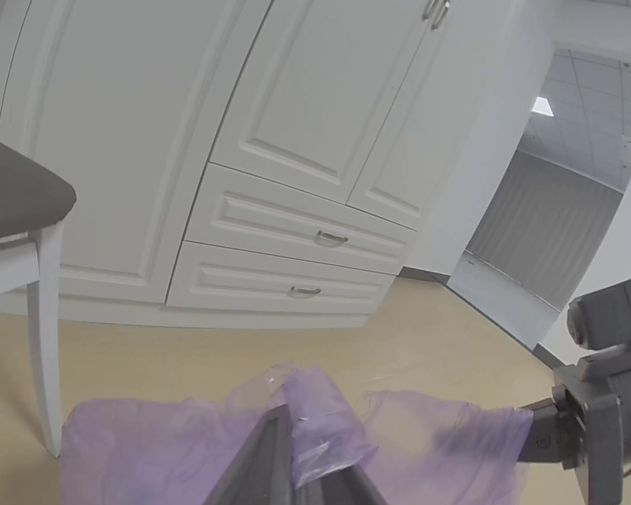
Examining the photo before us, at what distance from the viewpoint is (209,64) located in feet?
1.593

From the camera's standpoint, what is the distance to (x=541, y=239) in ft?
16.756

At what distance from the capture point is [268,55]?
532 mm

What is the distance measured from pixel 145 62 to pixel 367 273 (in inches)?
33.79

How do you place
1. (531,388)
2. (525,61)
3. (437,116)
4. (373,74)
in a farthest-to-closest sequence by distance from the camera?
(525,61) > (531,388) > (437,116) > (373,74)

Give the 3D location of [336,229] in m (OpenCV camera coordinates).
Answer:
(0.058, -0.065, 0.854)

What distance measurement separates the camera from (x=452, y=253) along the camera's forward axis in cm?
248.2

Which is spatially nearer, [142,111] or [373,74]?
[142,111]

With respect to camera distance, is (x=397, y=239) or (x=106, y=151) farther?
(x=397, y=239)

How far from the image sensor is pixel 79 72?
0.373 m

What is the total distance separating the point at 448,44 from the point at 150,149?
834 mm

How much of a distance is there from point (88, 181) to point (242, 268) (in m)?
0.405

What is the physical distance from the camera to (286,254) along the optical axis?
2.632 ft

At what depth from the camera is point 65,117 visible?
1.295ft

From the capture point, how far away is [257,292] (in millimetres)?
817

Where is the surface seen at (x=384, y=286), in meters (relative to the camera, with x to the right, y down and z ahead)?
(0.260, 0.128, 1.130)

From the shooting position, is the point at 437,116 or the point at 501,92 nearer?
the point at 437,116

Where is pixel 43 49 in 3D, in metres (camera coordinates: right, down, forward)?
(-0.431, -0.333, 0.320)

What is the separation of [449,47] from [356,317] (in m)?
0.958

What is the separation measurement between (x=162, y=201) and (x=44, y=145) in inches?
9.87

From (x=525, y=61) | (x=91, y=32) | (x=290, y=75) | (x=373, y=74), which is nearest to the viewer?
(x=91, y=32)

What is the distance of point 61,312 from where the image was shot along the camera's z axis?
55.4 centimetres

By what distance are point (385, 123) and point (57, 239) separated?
76.1 centimetres
